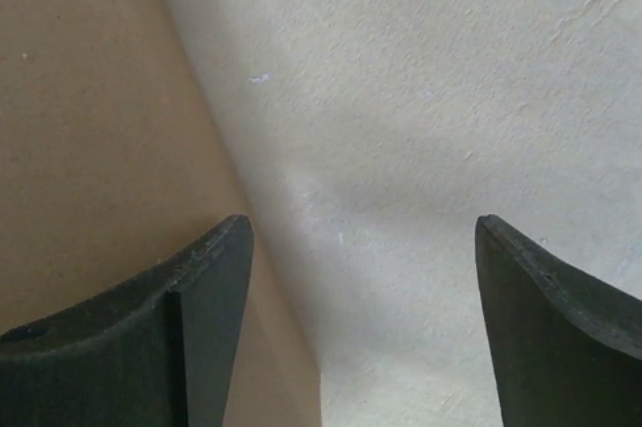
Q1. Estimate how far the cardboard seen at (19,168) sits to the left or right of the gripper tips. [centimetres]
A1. 7.0 cm left

